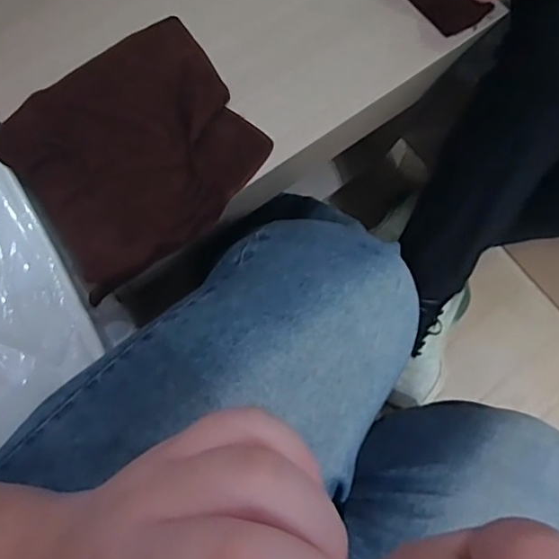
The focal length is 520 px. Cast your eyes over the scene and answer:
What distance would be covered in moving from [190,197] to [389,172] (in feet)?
2.34

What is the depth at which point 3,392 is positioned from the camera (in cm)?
51.1

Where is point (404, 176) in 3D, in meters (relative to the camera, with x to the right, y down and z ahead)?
(0.266, -0.229, 1.166)

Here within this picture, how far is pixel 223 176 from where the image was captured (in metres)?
0.56

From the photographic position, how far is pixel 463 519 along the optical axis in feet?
1.66

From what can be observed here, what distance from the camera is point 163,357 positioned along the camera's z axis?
434 mm

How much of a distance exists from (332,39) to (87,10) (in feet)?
1.03

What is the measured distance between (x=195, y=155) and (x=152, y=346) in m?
0.22

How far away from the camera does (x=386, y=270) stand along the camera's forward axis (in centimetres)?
48.8

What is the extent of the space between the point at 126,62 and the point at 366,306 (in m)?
0.39

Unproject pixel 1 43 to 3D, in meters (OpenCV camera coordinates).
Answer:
(-0.337, -0.286, 0.556)

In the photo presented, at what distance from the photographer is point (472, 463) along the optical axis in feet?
1.80

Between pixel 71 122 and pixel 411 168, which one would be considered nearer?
pixel 71 122

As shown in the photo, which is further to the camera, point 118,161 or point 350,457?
point 118,161

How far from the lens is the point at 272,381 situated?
1.386 ft

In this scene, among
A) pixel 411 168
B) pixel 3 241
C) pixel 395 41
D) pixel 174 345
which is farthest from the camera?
pixel 411 168

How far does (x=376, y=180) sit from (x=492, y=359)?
0.43 metres

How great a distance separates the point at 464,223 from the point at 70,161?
0.59 metres

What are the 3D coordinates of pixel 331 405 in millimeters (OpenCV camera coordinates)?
(37, 97, 439)

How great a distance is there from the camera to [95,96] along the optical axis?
564 mm

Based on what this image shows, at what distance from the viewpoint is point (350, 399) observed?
44.8 centimetres

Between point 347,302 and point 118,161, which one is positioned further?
point 118,161

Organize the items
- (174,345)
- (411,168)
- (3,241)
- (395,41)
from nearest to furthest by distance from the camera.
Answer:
(174,345) < (3,241) < (395,41) < (411,168)
